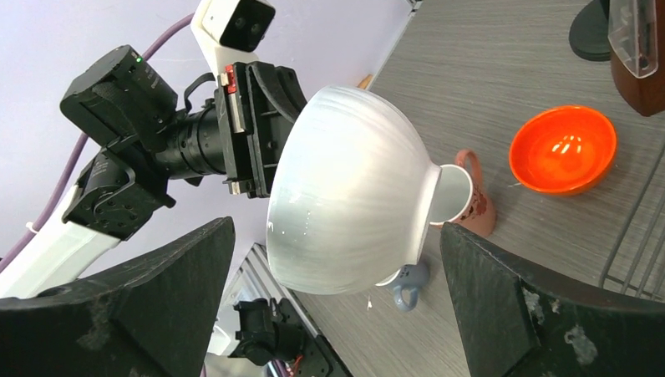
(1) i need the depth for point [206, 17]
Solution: 26.2cm
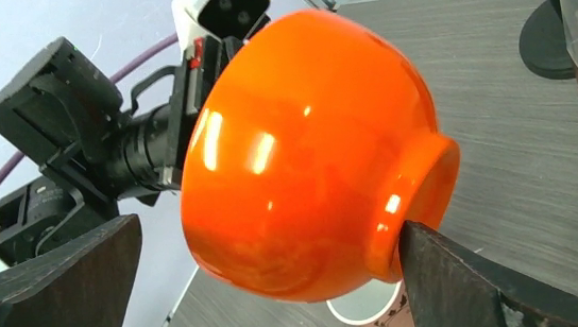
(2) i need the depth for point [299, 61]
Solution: 14.5cm
